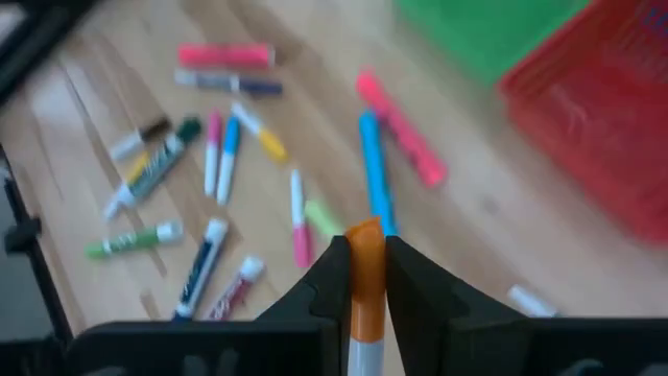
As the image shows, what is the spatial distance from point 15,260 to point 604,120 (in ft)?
2.115

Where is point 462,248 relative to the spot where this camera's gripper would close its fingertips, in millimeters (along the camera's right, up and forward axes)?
(90, -27, 157)

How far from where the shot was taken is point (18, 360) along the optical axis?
0.341m

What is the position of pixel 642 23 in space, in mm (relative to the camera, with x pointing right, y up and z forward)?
(211, 114, 231)

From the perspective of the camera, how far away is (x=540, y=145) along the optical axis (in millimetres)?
250

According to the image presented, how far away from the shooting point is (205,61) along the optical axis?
0.371 m

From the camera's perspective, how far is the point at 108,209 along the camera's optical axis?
38.2 cm

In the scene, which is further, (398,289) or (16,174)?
(16,174)

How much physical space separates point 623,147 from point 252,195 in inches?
12.08

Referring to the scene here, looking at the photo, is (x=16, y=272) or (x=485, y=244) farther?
(x=16, y=272)

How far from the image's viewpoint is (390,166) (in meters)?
0.295

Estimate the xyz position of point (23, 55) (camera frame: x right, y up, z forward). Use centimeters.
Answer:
(-42.9, 18.4, 46.2)

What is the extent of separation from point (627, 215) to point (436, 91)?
0.547 ft

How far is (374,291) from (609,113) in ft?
0.853

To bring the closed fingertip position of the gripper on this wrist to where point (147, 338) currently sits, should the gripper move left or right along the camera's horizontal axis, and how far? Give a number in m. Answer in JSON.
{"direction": "left", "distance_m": 0.031}

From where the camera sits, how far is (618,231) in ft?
0.778

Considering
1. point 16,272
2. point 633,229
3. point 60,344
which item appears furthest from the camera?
point 16,272

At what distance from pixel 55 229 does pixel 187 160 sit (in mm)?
203

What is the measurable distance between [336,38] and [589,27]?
8.09 inches

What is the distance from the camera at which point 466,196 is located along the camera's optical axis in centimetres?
27.2

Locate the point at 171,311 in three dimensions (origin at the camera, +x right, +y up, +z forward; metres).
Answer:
(-0.164, -0.122, 0.338)

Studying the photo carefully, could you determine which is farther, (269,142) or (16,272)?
(16,272)

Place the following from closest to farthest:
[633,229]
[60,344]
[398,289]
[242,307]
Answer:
[398,289]
[633,229]
[242,307]
[60,344]

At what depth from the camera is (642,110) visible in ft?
0.799

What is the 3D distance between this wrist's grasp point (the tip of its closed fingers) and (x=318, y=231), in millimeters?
198

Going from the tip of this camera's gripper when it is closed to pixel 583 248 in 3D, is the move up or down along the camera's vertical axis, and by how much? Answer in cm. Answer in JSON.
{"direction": "down", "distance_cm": 2.3}

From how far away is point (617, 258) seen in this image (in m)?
0.235
